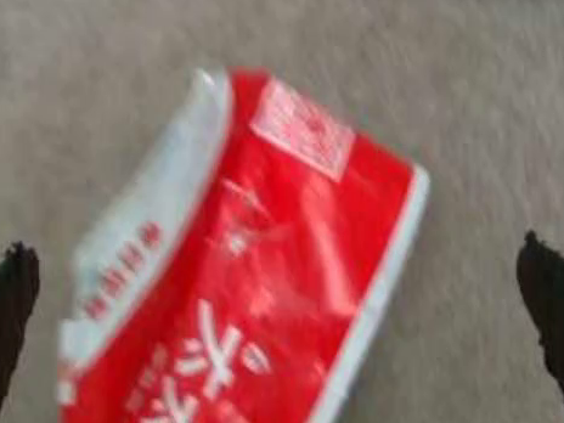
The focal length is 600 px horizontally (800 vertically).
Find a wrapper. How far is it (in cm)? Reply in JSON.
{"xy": [233, 354], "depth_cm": 21.0}
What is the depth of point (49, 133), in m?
0.30
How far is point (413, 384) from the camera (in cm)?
22.0
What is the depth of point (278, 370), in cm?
20.8
